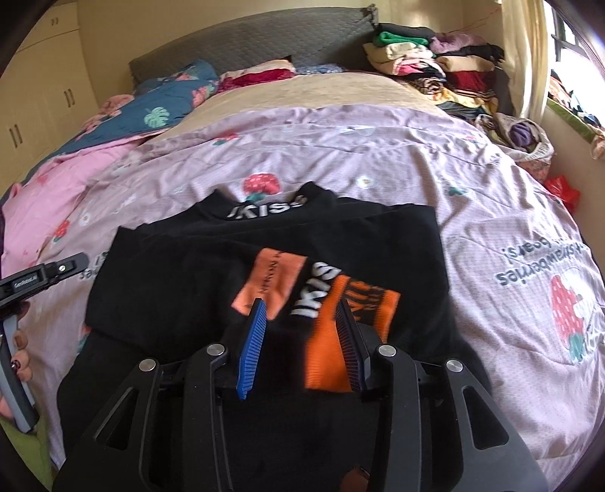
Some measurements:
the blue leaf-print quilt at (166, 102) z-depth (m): 0.74
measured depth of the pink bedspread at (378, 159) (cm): 35
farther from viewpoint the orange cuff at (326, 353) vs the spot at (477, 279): spot at (477, 279)
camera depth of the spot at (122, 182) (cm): 43
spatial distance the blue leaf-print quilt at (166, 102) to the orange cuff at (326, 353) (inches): 43
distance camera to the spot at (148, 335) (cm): 16
